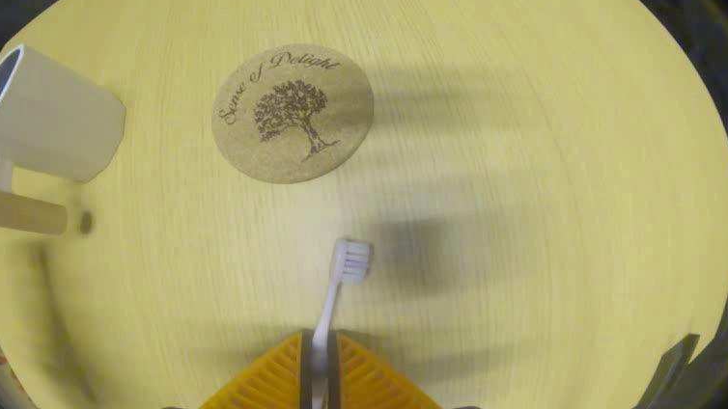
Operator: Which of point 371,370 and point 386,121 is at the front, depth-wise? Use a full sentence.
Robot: Of point 371,370 and point 386,121, the one in front from the camera's view is point 371,370.
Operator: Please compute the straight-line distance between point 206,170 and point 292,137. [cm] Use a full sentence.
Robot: Taking depth into account, point 206,170 and point 292,137 are 5.1 cm apart.
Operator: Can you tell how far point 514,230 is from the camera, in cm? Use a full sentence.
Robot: Measured from the camera, point 514,230 is 15.1 cm away.
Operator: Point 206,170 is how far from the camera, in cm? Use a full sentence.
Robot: Seen from the camera, point 206,170 lies at a depth of 15.6 cm.
